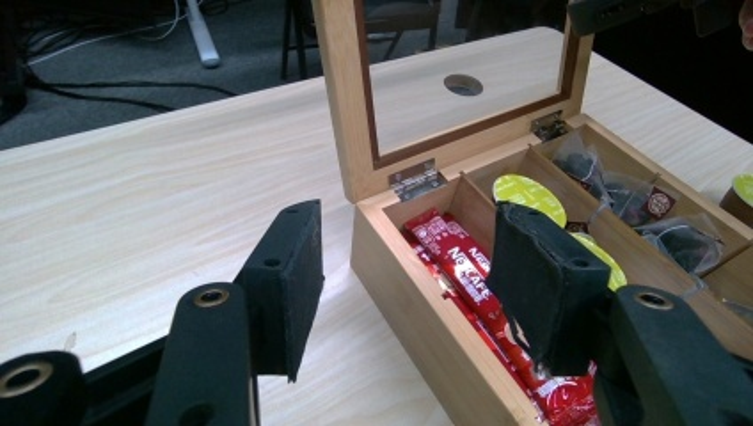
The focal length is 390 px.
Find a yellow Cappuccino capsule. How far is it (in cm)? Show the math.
Location: (519, 190)
Endpoints: (494, 182), (563, 209)
Size in pixels = √((563 − 494)² + (209 − 182)²) = 74 px
Actual size ≈ 5.1 cm
Distance from the camera = focal length × actual size / size in pixels = 390 × 5.1 / 74 = 26.9 cm
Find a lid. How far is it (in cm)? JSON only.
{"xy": [430, 107], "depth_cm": 25.8}
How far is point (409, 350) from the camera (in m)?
0.253
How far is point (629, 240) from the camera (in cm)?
25.1
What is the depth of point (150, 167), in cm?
34.5
